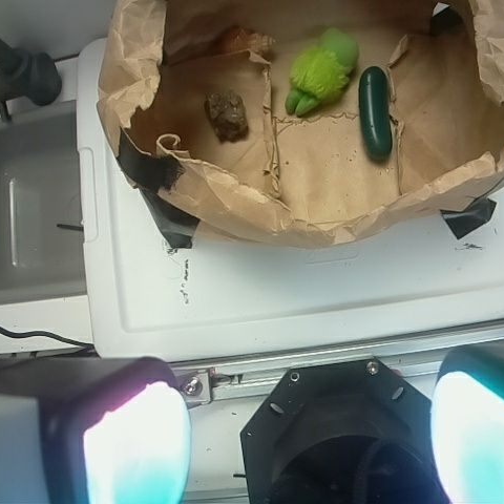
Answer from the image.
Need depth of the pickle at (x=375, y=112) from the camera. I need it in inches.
I'd estimate 10.8 inches.
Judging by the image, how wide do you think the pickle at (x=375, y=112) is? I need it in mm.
It's about 24 millimetres across.
